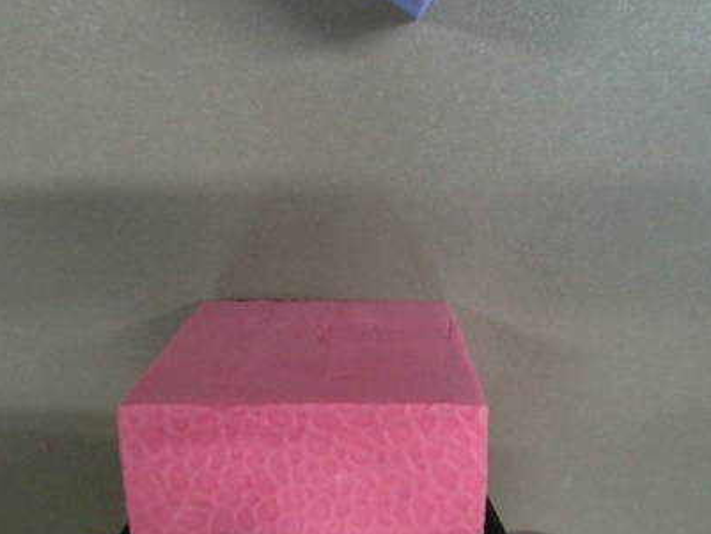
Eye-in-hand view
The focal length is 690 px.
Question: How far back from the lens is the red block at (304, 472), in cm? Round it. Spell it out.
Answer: eleven centimetres

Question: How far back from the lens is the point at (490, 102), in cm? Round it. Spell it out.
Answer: sixteen centimetres

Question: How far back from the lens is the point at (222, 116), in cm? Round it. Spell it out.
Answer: sixteen centimetres

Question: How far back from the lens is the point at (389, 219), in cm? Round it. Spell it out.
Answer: sixteen centimetres

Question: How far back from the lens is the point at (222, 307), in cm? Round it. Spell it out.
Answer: sixteen centimetres

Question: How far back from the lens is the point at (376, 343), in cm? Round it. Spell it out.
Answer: fourteen centimetres

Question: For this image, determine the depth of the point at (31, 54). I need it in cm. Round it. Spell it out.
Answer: sixteen centimetres

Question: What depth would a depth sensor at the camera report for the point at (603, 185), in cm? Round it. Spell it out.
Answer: sixteen centimetres

